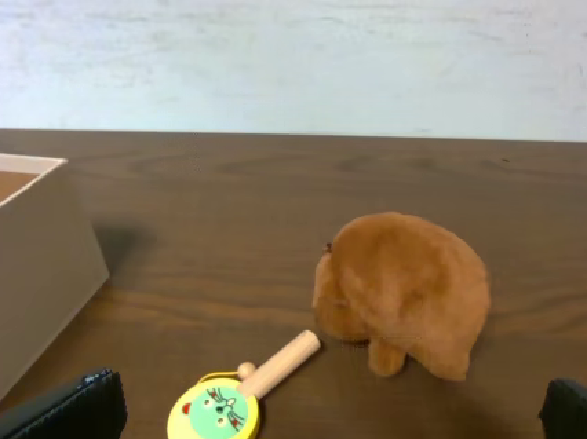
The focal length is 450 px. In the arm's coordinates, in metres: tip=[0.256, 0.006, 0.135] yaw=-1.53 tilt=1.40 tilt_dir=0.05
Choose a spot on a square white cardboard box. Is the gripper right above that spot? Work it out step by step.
Square white cardboard box: pixel (0, 269)
Going straight down, the gripper lands: below the picture
Gap right in the picture ~ -0.189 m
Gap up in the picture ~ 0.141 m
Picture right, in the arm's axes = (cos(yaw), sin(yaw)) = (cos(-1.53), sin(-1.53)) = (0.041, -0.999)
Picture up, in the arm's axes = (-sin(yaw), cos(yaw)) = (0.999, 0.041)
Move = gap right * picture right + gap up * picture up = -0.189 * (0.041, -0.999) + 0.141 * (0.999, 0.041) = (0.133, 0.195) m
Goal = tip + move = (0.256, 0.006) + (0.133, 0.195) = (0.389, 0.201) m
Distance to move = sqrt(0.133**2 + 0.195**2) = 0.236 m
Lined up (within 0.02 m)? 0.236 >= 0.02, so no
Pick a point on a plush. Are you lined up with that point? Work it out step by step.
Plush: pixel (403, 288)
Going straight down, the gripper lands: below the picture
Gap right in the picture ~ 0.037 m
Gap up in the picture ~ 0.132 m
Picture right, in the arm's axes = (cos(yaw), sin(yaw)) = (cos(-1.53), sin(-1.53)) = (0.041, -0.999)
Picture up, in the arm's axes = (-sin(yaw), cos(yaw)) = (0.999, 0.041)
Move = gap right * picture right + gap up * picture up = 0.037 * (0.041, -0.999) + 0.132 * (0.999, 0.041) = (0.133, -0.032) m
Goal = tip + move = (0.256, 0.006) + (0.133, -0.032) = (0.389, -0.026) m
Distance to move = sqrt(0.133**2 + (-0.032)**2) = 0.137 m
Lined up (within 0.02 m)? 0.137 >= 0.02, so no
